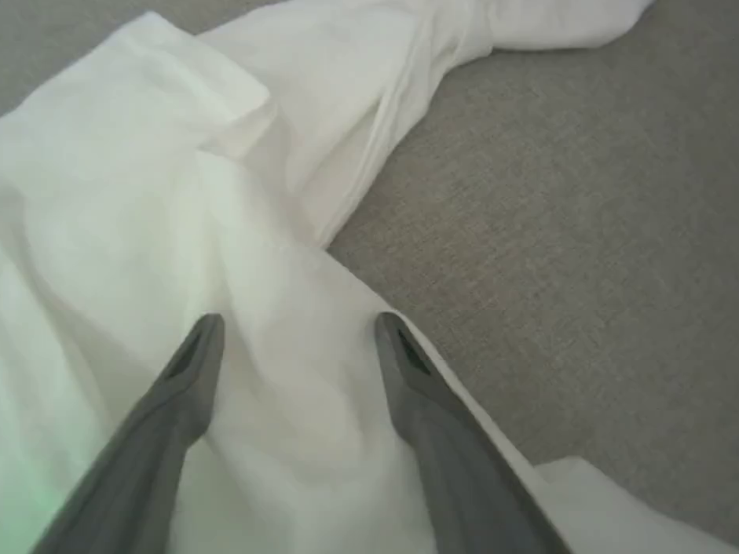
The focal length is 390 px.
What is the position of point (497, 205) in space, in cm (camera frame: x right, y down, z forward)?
(4.6, -2.6, 14.8)

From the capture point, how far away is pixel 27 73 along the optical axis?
144 mm

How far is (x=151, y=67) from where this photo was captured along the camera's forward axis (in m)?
0.139

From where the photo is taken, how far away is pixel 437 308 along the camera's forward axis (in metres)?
0.134

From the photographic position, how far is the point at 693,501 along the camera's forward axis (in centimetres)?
13.1

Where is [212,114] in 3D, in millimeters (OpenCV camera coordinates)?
(-57, -59, 133)

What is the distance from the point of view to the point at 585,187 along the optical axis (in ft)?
0.519

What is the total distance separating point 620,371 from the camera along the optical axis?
13.8 centimetres

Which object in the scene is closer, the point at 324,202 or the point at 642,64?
the point at 324,202

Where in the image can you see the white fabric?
(49, 231)

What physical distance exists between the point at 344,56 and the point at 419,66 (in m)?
0.029

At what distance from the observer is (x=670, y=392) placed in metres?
0.139

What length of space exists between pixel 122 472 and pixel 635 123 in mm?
214

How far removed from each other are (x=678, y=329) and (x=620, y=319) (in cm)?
2.2

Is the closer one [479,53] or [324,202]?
[324,202]

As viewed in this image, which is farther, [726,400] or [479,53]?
[479,53]

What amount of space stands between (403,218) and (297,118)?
0.177 feet

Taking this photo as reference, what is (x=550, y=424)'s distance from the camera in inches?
5.07
